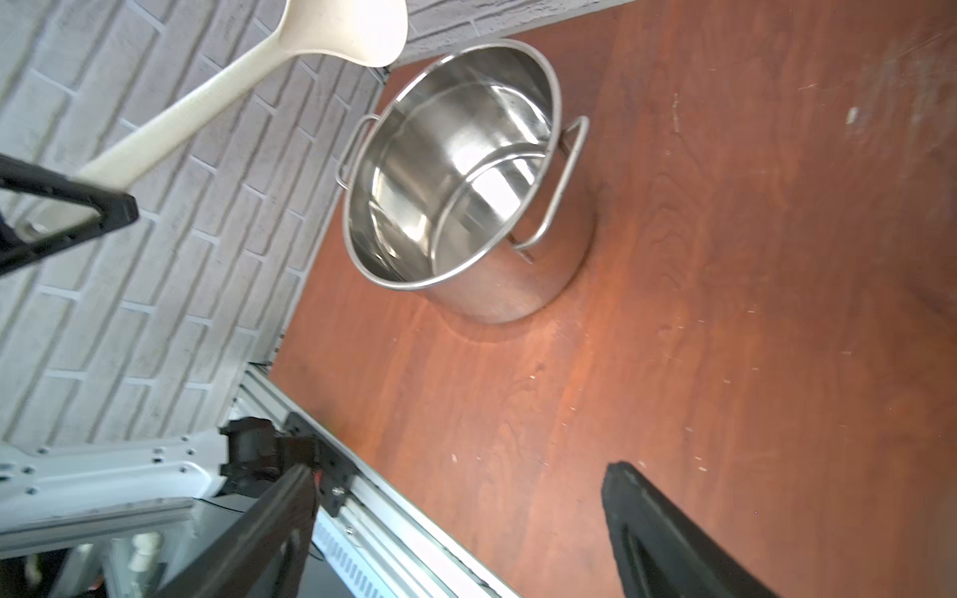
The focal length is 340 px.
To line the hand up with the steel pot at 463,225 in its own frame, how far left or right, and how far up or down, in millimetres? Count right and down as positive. -3, 52
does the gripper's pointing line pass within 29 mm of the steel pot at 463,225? No
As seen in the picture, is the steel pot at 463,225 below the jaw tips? No
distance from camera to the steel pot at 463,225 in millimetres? 508
